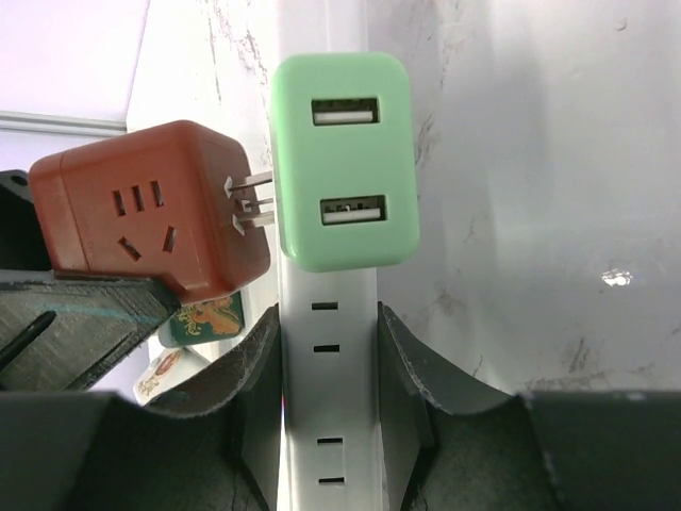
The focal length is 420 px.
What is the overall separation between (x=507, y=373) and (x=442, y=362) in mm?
51

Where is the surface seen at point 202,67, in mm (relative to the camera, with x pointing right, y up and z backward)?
(-126, 175, -381)

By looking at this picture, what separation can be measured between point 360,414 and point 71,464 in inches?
3.94

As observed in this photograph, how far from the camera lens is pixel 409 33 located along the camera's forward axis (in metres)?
0.158

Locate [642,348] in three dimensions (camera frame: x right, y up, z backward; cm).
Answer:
(7.3, -2.2, -9.9)

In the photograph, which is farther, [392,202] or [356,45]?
[356,45]

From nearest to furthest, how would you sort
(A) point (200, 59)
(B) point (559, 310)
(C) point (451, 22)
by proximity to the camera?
(B) point (559, 310) → (C) point (451, 22) → (A) point (200, 59)

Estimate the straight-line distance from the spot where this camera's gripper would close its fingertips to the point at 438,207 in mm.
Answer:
54

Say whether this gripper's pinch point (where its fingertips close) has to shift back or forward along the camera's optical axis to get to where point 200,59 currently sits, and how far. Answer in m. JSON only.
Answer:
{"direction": "forward", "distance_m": 0.237}

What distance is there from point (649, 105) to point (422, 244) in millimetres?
81

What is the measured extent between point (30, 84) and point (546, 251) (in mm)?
882

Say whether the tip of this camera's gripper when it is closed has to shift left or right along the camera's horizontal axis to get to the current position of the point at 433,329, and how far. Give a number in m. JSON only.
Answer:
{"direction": "right", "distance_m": 0.038}

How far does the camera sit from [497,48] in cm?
12.7

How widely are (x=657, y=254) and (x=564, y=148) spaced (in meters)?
0.035

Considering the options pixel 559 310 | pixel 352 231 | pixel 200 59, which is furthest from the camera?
pixel 200 59

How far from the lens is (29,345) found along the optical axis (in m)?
0.126

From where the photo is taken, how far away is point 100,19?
59.0cm

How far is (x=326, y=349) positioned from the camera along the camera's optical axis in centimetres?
12.3

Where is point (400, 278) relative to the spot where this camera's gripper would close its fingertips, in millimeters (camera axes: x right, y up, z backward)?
(27, 12, -22)

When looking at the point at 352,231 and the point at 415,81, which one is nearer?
the point at 352,231

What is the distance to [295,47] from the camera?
4.67 inches

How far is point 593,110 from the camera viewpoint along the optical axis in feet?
0.344

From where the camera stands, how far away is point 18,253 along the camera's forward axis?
18.6 centimetres

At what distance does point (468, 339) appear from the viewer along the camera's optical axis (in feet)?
0.470

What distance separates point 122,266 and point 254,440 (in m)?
0.075

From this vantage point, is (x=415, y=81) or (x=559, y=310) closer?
(x=559, y=310)

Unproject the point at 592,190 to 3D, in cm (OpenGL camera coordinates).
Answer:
(6.5, 1.7, -10.6)
